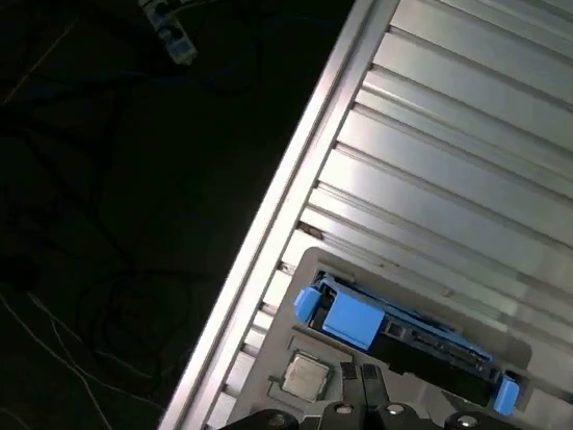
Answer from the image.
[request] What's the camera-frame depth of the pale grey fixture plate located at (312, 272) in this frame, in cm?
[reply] Looks like 35.5 cm.
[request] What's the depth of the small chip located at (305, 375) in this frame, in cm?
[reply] Looks like 34.3 cm.
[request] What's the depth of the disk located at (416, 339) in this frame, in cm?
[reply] Looks like 21.1 cm.
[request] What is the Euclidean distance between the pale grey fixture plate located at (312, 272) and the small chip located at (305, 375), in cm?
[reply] roughly 8.6 cm
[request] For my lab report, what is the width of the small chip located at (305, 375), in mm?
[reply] 35 mm or so.
